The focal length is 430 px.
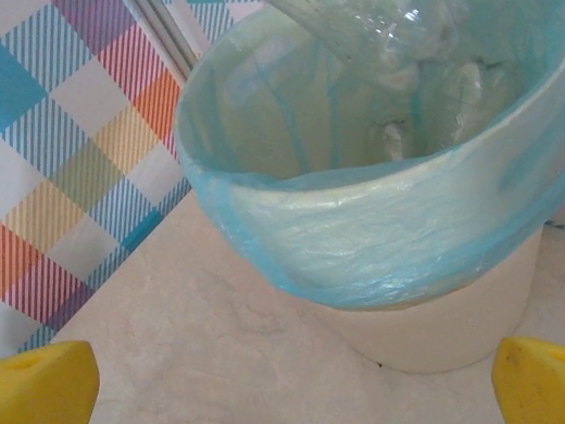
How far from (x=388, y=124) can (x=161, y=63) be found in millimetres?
455

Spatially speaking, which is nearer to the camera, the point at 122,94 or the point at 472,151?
the point at 472,151

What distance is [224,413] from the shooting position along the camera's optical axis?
1.555 ft

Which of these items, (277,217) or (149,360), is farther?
(149,360)

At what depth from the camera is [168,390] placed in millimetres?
519

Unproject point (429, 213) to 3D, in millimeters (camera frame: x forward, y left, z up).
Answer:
(207, -72, -1)

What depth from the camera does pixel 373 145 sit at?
42.2cm

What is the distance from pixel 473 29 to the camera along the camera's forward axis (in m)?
0.306

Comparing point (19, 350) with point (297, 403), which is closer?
point (297, 403)

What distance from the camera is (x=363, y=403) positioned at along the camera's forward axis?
16.72 inches

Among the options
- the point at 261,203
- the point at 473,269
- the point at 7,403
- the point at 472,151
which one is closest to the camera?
the point at 7,403

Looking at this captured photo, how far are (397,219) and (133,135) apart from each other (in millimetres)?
604

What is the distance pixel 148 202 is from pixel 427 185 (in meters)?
0.657

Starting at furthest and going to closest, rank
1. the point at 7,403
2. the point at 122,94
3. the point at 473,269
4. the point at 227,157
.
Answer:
1. the point at 122,94
2. the point at 227,157
3. the point at 473,269
4. the point at 7,403

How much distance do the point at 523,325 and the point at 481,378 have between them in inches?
2.64

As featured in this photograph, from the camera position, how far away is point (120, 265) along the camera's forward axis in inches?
27.45

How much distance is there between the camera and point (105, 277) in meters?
0.761

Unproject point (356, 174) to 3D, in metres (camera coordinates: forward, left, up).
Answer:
(0.217, -0.038, 0.019)

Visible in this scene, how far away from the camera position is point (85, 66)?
62.4 centimetres

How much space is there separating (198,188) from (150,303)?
1.373 ft

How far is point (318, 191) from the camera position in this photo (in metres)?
0.212

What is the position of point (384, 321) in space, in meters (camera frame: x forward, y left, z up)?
(0.312, -0.074, -0.079)

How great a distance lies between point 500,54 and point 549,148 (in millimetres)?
126
